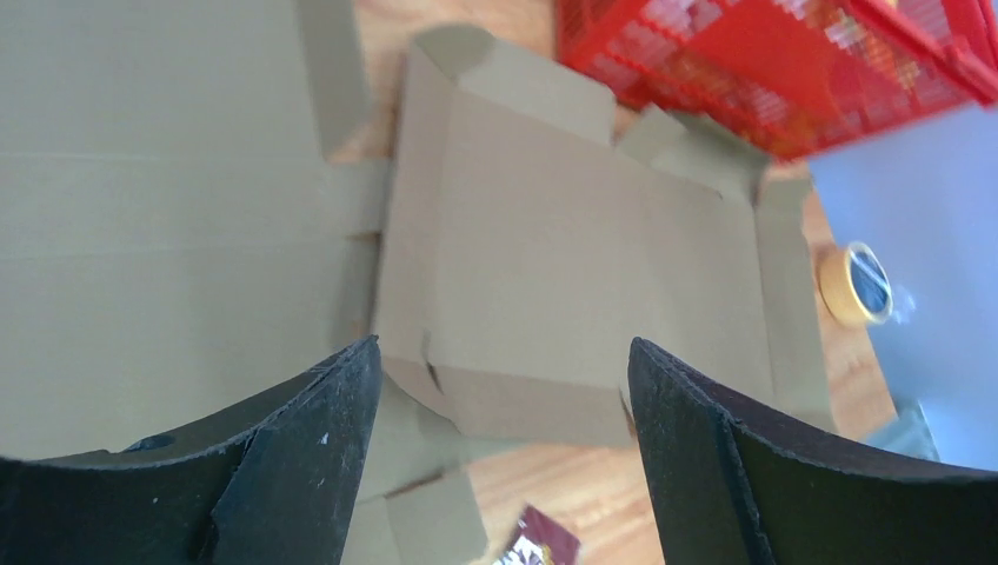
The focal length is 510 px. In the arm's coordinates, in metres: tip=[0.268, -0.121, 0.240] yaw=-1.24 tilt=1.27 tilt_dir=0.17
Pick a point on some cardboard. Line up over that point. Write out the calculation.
Cardboard: pixel (573, 244)
Going straight down, the gripper lands at: (340, 413)
Offset right in the picture ≈ 0.196 m
Offset up in the picture ≈ 0.168 m
Picture right, in the arm's axes = (cos(yaw), sin(yaw)) = (cos(-1.24), sin(-1.24)) = (0.325, -0.946)
Picture up, in the arm's axes = (-sin(yaw), cos(yaw)) = (0.946, 0.325)
Move = offset right × picture right + offset up × picture up = 0.196 × (0.325, -0.946) + 0.168 × (0.946, 0.325) = (0.223, -0.131) m
Target = tip + move = (0.268, -0.121) + (0.223, -0.131) = (0.491, -0.252) m
Length of the move = √(0.223² + (-0.131)²) = 0.259 m
Already lined up (within 0.02 m)? 0.259 ≥ 0.02, so no
